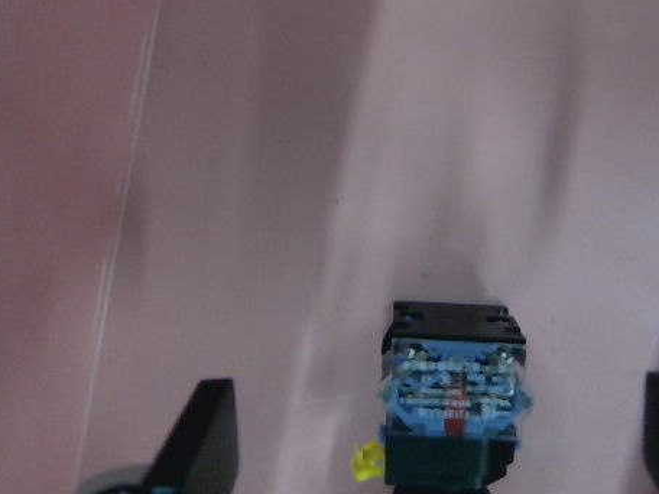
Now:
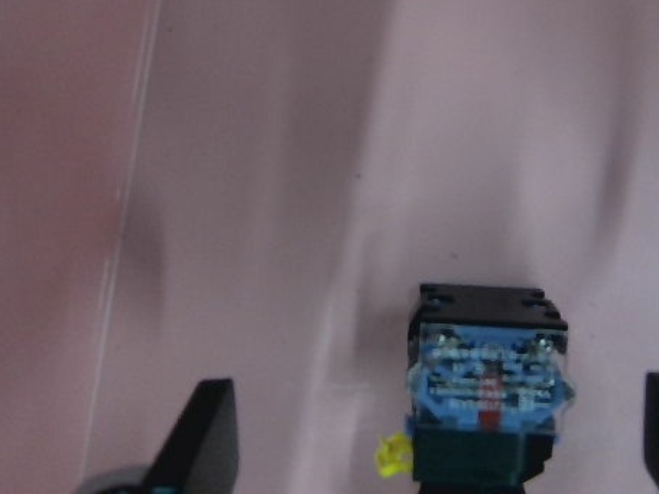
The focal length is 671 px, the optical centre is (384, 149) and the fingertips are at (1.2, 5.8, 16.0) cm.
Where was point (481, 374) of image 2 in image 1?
[447, 385]
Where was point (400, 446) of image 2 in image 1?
[373, 452]
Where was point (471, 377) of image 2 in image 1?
[438, 388]
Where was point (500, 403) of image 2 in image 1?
[465, 412]
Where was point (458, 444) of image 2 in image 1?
[427, 450]
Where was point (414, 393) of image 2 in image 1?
[385, 403]
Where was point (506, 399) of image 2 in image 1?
[470, 408]
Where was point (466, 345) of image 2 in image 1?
[433, 358]
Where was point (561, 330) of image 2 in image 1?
[521, 343]
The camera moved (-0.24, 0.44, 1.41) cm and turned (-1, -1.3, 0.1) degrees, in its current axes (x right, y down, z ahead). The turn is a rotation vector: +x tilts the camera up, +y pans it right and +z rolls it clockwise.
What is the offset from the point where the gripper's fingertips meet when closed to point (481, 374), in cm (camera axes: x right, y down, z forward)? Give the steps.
Same point in image 1: (447, 385)
Lens distortion: small
With the camera's turn undone = (447, 385) rotated by (1, 1.3, -0.1) degrees = (462, 372)
Parallax in x = 462 - 481 = -19 px
Pixels from centre = 462 - 384 = 78 px
Depth = (focal length * move right - pixels from centre * move ahead) / parallax = (671 * (-0.24) - 78 * 1.41) / (-19) = (-161.04 - 109.98) / (-19) = -271.02 / (-19) = 14.3 cm
Right of the camera = (x - centre x) * depth / focal length = (481 - 384) * 14.3 / 671 = 2.1 cm
Down from the camera = (y - centre y) * depth / focal length = (374 - 149) * 14.3 / 671 = 4.8 cm
Offset = (right, down, depth) - fingertips = (2.1, 4.8, 14.3) - (1.2, 5.8, 16.0) = (0.9, -1.0, -1.7) cm
Between the fingers? maybe
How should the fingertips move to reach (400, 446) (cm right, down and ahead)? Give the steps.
Same point in image 1: (373, 452)
Lens distortion: small
With the camera's turn undone = (373, 452) rotated by (1, 1.3, -0.1) degrees = (389, 438)
Parallax in x = 389 - 400 = -11 px
Pixels from centre = 389 - 384 = 5 px
Depth = (focal length * move right - pixels from centre * move ahead) / parallax = (671 * (-0.24) - 5 * 1.41) / (-11) = (-161.04 - 7.05) / (-11) = -168.09 / (-11) = 15.3 cm
Right of the camera = (x - centre x) * depth / focal length = (400 - 384) * 15.3 / 671 = 0.4 cm
Down from the camera = (y - centre y) * depth / focal length = (446 - 149) * 15.3 / 671 = 6.8 cm
Offset = (right, down, depth) - fingertips = (0.4, 6.8, 15.3) - (1.2, 5.8, 16.0) = (-0.8, 1.0, -0.7) cm
Between the fingers? yes
